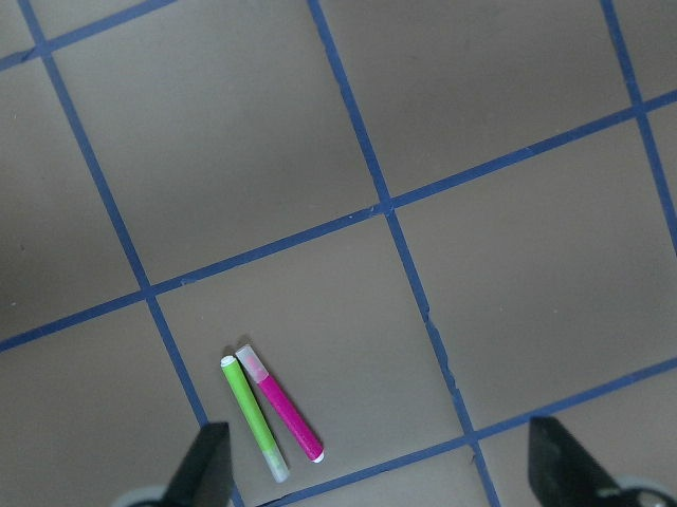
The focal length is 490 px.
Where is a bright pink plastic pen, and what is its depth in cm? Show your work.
Position in the image: (288, 412)
Edge pixels: (241, 348), (321, 459)
Size in pixels = √((321 − 241)² + (459 − 348)²) = 137 px
Real size ≈ 12.2 cm
Distance = focal length × real size / size in pixels = 490 × 12.2 / 137 = 43.6 cm
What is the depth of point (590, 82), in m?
0.41
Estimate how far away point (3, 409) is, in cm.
45.1
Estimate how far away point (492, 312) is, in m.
0.43
